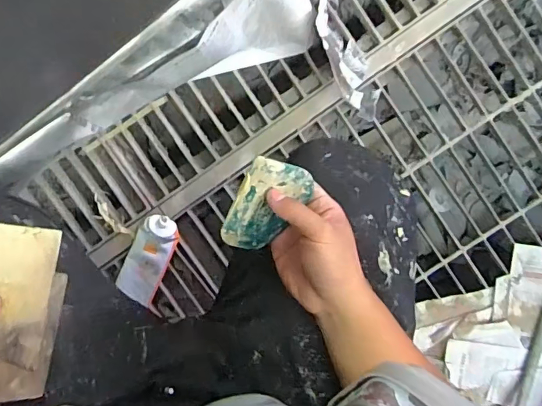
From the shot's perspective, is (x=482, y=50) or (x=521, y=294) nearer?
(x=521, y=294)

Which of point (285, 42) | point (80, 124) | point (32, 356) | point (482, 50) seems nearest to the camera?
point (32, 356)

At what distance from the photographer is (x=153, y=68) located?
59.8 centimetres

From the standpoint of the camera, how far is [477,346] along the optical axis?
0.81 meters

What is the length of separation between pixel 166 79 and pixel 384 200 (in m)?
0.36

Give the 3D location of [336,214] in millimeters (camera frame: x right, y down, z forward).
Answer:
(61, 11, 440)

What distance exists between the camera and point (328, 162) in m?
0.51

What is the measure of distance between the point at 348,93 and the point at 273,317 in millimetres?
420

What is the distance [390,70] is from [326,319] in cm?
54.8

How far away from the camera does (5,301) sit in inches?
18.49

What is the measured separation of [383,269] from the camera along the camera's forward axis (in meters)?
0.47

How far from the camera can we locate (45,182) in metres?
0.87

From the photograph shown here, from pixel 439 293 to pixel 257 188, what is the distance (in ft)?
1.81

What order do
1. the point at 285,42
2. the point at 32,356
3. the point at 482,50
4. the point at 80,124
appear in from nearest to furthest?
the point at 32,356, the point at 80,124, the point at 285,42, the point at 482,50

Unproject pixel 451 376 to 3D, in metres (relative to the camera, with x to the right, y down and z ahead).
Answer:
(0.311, 0.299, 0.804)

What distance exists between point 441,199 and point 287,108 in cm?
32.9

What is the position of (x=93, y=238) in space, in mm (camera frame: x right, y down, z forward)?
(-338, 67, 885)

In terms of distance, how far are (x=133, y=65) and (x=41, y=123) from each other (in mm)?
137

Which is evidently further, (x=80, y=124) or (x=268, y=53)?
(x=268, y=53)

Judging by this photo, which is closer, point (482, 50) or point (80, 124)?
point (80, 124)

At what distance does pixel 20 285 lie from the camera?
18.78 inches

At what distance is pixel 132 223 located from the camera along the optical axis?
864 millimetres

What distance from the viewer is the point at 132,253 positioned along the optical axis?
857 mm
